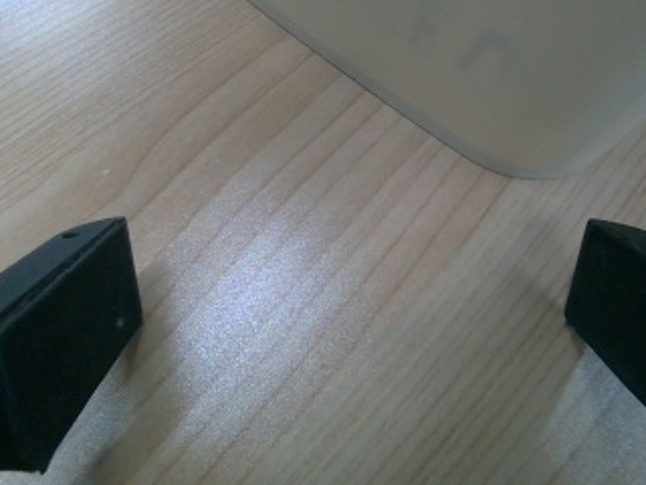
The camera sees the spot at column 582, row 427 at a depth of 9.4 centimeters.
The z-distance from the camera to the spot at column 394, row 340 is 10.1 centimeters.
The range offset of the spot at column 366, row 57 beyond the spot at column 562, row 53 is 3.5 centimeters.
